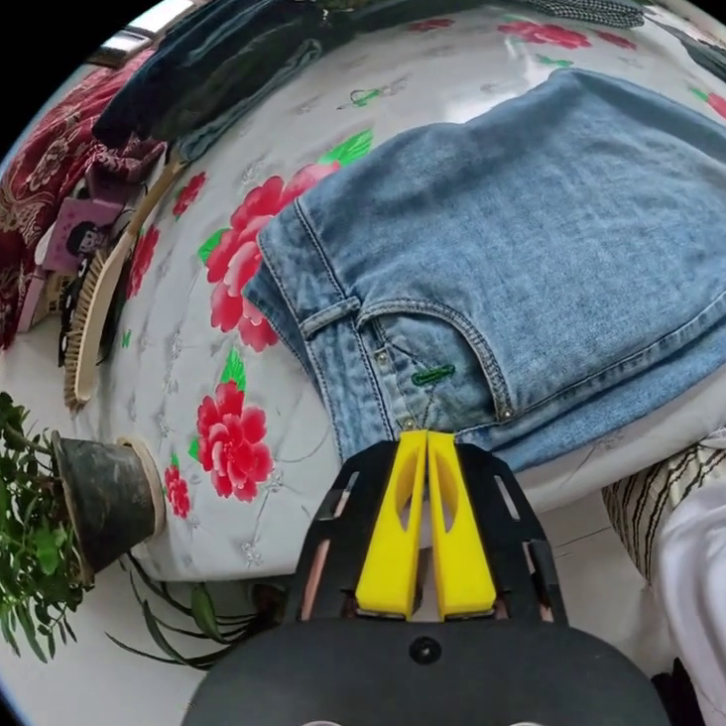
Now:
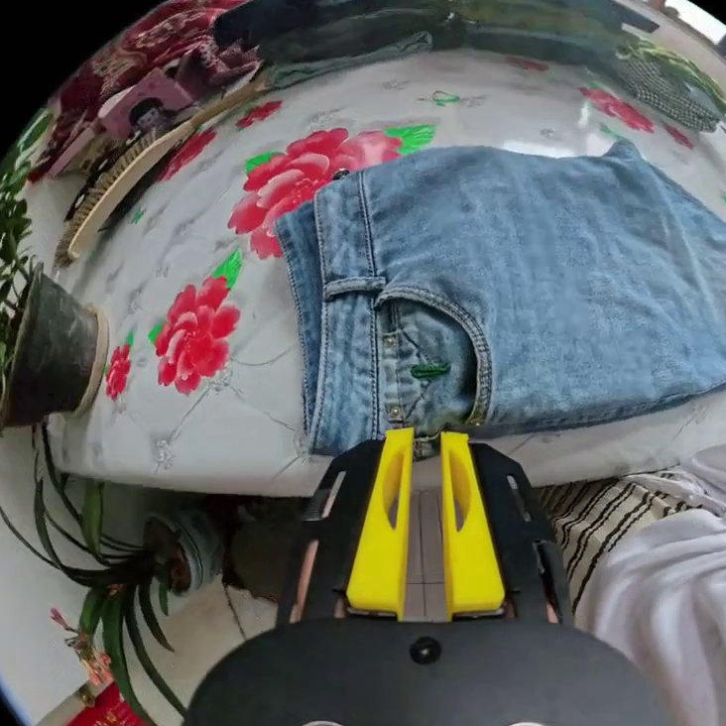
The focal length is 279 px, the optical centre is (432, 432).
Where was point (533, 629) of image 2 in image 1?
on the gripper
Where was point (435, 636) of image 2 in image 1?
on the gripper
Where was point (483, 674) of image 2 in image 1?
on the gripper
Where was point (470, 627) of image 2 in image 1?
on the gripper
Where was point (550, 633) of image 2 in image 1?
on the gripper
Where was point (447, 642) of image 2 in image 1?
on the gripper
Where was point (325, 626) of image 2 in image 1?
on the gripper
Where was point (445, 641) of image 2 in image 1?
on the gripper
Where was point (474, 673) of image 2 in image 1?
on the gripper
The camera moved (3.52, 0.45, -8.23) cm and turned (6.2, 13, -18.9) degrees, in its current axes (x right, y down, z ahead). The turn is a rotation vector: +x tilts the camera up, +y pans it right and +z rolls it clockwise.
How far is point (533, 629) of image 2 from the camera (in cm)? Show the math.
Same point in image 1: it moves with the camera, so can't triangulate
Estimated depth ≈ 4.9 cm
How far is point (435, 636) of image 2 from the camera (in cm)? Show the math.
Same point in image 1: it moves with the camera, so can't triangulate
Estimated depth ≈ 4.8 cm
